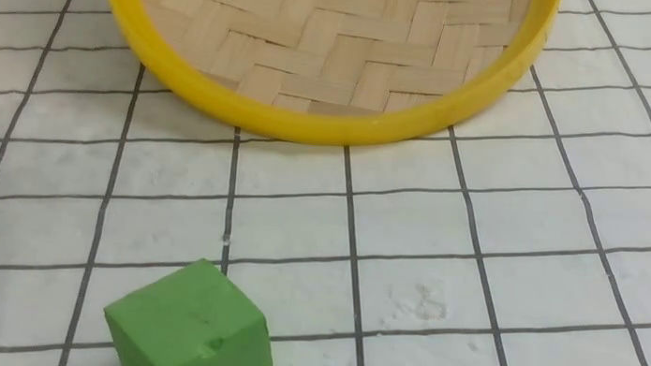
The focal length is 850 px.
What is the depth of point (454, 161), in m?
0.370
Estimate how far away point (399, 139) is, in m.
0.379
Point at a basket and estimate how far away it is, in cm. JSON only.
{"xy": [331, 40], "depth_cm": 40.0}
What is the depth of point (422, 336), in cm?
29.3
